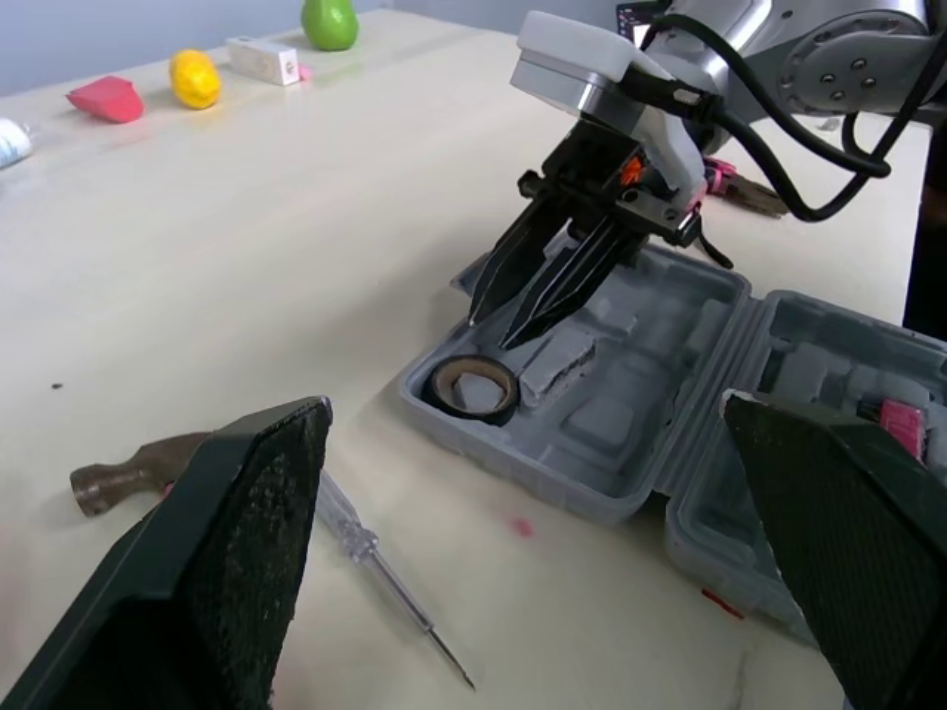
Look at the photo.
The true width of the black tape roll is 0.041 m.
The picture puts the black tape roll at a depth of 0.260 m.
